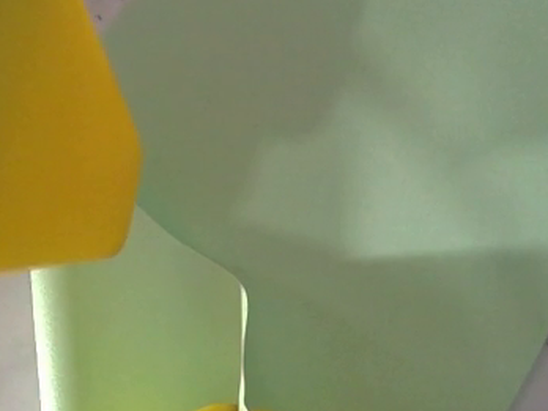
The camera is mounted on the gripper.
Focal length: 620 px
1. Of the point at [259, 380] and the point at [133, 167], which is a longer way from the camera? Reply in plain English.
The point at [259, 380] sits farther back.
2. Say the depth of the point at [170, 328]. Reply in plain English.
I'd say 0.104 m.
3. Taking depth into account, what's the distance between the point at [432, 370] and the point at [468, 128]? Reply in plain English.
0.042 m or so.
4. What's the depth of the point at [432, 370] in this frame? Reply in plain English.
Its depth is about 0.098 m.
